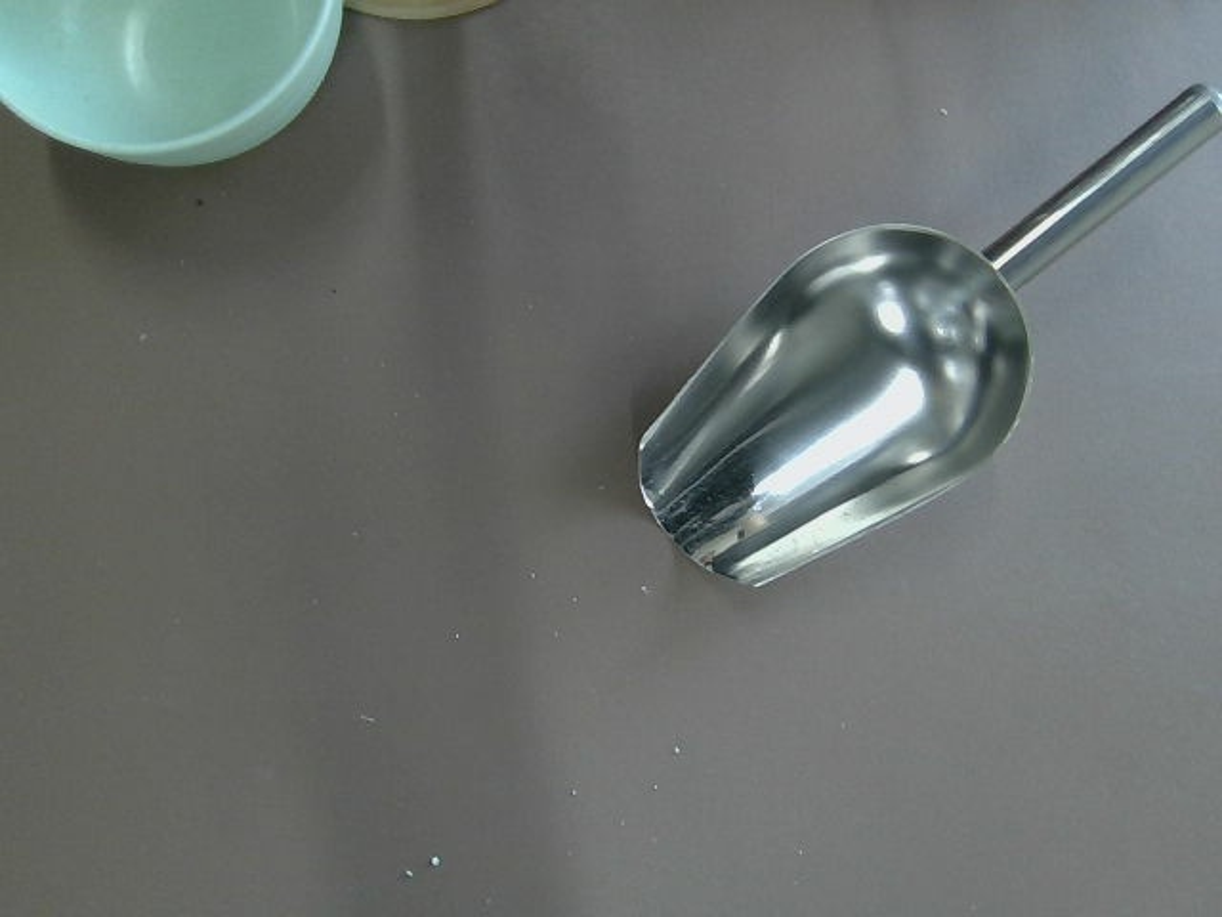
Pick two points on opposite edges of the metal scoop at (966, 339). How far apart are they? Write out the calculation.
Actual size ≈ 8.3 cm
Edge pixels: (867, 228), (1022, 402)
Size in pixels = sqrt((1022 - 867)^2 + (402 - 228)^2) = 233 px
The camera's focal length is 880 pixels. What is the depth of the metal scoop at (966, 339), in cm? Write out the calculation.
Distance = focal length * actual size / size in pixels = 880 * 8.3 / 233 = 31.3 cm
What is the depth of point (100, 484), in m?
0.35
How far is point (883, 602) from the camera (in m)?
0.35
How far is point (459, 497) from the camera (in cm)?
34.8
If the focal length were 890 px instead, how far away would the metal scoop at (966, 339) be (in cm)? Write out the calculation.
Distance = focal length * actual size / size in pixels = 890 * 8.3 / 233 = 31.7 cm
